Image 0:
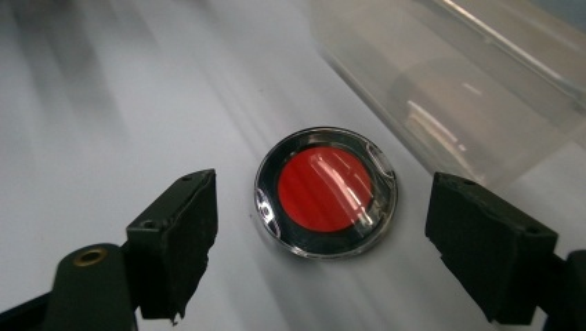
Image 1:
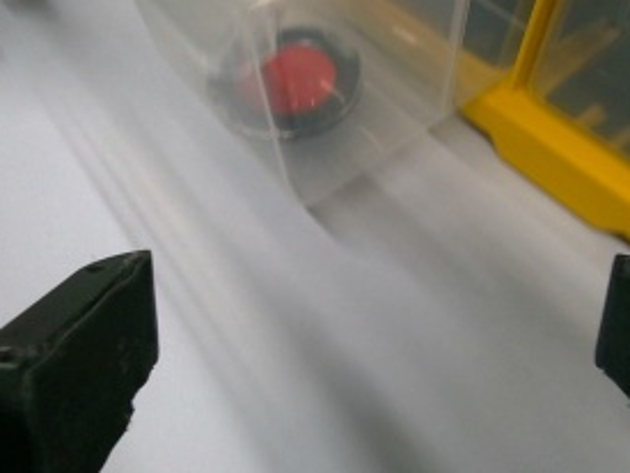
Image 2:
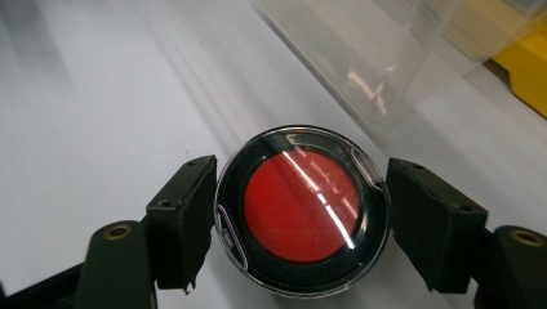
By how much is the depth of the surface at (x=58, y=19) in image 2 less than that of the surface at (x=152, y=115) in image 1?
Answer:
53 mm.
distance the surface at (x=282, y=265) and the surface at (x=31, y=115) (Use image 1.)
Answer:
Approx. 153 mm.
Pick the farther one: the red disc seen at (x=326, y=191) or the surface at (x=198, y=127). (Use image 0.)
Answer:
The surface at (x=198, y=127).
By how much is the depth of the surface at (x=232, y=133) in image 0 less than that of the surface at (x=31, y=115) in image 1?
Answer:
86 mm.
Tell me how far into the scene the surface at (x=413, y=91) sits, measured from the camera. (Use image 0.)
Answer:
Approx. 161 mm.
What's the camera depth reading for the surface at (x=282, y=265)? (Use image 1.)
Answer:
Approx. 192 mm.
